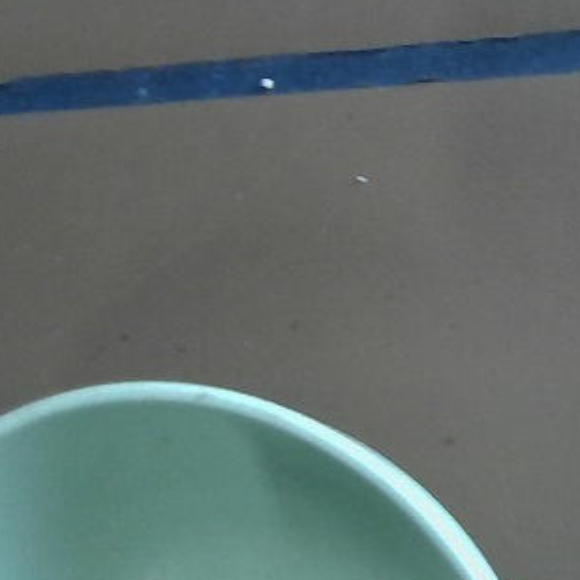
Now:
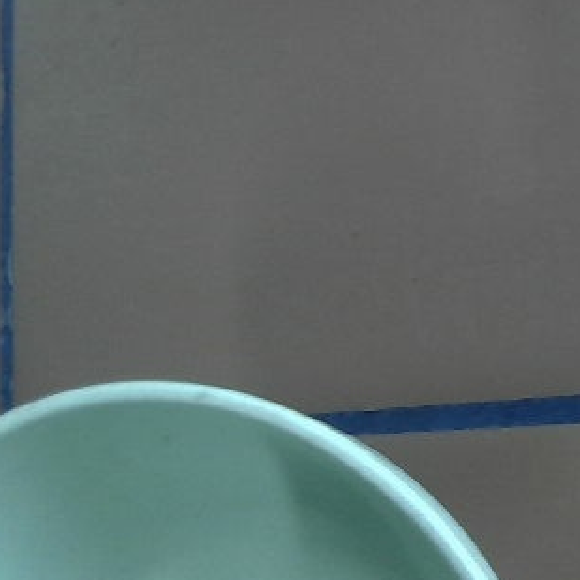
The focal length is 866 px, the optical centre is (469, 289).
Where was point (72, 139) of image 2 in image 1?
out of view
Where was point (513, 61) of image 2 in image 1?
out of view
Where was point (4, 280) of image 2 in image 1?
out of view
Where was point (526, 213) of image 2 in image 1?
out of view
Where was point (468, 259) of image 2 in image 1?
out of view
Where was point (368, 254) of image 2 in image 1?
out of view
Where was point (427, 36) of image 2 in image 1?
out of view
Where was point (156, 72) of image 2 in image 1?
out of view
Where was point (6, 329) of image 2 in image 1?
out of view
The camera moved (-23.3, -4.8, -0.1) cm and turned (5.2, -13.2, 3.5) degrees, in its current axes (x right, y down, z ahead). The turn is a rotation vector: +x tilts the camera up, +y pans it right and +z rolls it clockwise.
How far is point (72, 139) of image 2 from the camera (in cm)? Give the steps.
Same point in image 1: out of view, so can't triangulate
Depth ≈ 40.5 cm
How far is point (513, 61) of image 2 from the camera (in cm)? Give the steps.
Same point in image 1: out of view, so can't triangulate
Depth ≈ 32.1 cm
